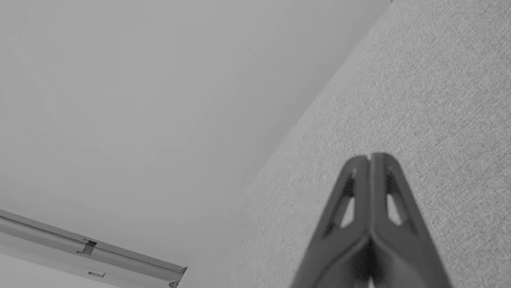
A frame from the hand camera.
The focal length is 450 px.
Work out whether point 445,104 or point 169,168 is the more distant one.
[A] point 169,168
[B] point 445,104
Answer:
A
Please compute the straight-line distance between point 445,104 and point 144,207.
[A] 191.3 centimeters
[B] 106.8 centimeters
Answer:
B
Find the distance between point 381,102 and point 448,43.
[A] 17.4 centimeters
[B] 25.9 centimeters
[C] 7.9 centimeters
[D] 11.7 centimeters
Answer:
C
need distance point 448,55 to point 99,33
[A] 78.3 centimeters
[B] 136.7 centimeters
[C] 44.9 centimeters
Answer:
A
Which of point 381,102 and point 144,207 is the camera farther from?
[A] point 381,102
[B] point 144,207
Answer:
B
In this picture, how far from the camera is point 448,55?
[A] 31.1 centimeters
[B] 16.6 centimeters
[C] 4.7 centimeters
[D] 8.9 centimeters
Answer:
A
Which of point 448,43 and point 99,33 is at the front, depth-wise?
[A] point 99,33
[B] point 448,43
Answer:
B
